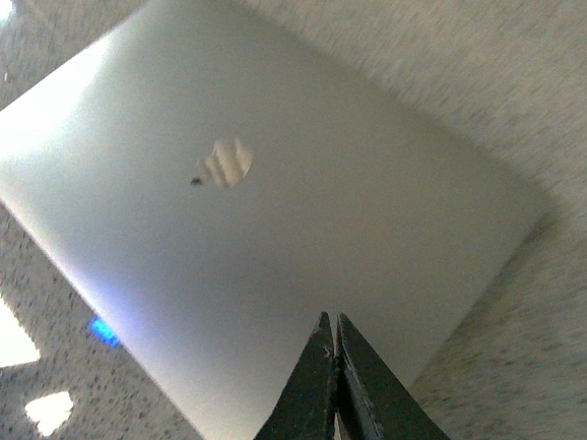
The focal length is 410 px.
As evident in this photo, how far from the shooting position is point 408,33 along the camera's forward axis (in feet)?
0.97

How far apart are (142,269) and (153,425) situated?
0.08 m

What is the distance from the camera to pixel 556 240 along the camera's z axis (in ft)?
0.75

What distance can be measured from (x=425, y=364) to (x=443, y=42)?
0.22m

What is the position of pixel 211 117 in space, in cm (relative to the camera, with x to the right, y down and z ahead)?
(-5.2, -6.5, 25.7)

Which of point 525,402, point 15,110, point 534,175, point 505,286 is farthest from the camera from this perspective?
point 15,110

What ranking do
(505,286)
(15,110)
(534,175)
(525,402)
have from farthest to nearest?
(15,110), (534,175), (505,286), (525,402)

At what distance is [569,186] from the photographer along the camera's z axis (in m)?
0.24

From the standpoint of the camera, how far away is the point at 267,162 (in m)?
0.25

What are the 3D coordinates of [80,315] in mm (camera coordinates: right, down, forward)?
(-126, 56, 234)

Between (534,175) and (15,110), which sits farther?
(15,110)

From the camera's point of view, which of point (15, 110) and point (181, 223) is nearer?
point (181, 223)

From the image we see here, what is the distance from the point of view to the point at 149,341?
20.5cm

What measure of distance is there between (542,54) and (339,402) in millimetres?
293

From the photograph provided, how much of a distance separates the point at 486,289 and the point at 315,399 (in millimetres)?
174

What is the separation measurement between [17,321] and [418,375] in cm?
23.2

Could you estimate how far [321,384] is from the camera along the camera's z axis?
73 millimetres

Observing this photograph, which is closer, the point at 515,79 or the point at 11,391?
the point at 11,391

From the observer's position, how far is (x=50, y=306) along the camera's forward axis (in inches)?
9.39

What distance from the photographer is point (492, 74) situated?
0.28 metres

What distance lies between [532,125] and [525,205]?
0.06 m

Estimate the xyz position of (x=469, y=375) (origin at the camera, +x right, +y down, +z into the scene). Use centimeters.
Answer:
(9.0, 8.0, 20.5)

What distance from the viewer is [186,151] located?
24.4cm
